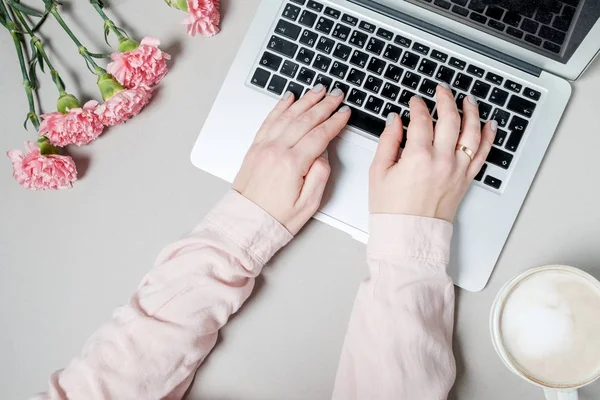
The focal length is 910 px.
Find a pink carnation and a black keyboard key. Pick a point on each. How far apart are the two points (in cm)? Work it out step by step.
Pink carnation: pixel (42, 169), depth ≈ 90.5 cm
Black keyboard key: pixel (366, 122), depth ≈ 90.7 cm
Offset across the image ≈ 32.5 cm
Depth offset = 90.7 − 90.5 = 0.2 cm
Straight-line distance = √(offset across the image² + depth offset²) = √(32.5² + 0.2²) = 32.5 cm
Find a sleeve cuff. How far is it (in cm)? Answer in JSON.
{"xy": [249, 226], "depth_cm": 88.8}
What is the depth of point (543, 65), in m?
0.890
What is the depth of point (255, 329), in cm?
90.3
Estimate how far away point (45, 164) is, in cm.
90.6
